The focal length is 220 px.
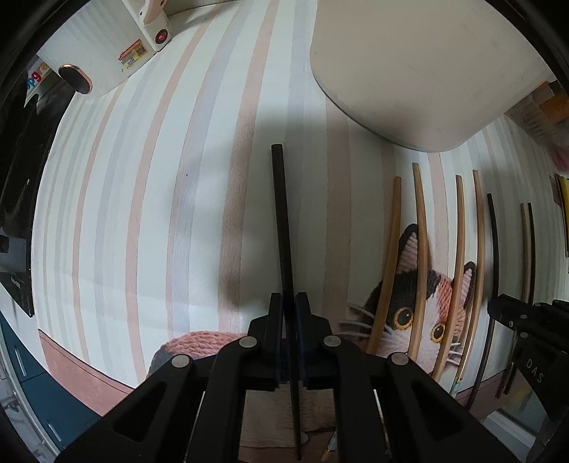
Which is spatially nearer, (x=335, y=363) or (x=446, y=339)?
(x=335, y=363)

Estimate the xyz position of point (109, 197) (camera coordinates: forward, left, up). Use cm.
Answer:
(15.4, 17.0, 4.3)

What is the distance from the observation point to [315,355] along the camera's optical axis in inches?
2.99

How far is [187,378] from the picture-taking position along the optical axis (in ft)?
0.190

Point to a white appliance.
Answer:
[117,46]

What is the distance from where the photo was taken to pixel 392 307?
5.71 inches

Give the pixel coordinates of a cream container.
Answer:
(409, 64)

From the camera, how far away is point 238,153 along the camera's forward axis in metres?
0.157

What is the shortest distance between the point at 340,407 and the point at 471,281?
18.6 cm

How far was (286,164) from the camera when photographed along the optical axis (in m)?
0.156

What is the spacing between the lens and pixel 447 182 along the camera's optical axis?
0.509ft

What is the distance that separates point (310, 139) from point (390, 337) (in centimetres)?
16.7

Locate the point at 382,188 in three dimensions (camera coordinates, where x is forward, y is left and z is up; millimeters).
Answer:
(155, -74, 42)

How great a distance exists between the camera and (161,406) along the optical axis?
0.141 ft

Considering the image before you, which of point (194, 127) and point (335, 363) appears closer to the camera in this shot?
point (335, 363)

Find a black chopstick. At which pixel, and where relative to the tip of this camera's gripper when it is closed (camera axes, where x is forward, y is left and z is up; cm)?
[281,214], offset (1.7, 0.4, 5.4)

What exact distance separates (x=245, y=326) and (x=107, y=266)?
0.140 m

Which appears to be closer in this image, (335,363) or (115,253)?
(335,363)

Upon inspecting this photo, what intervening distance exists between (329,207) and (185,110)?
0.159 metres

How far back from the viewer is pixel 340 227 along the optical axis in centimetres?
15.3
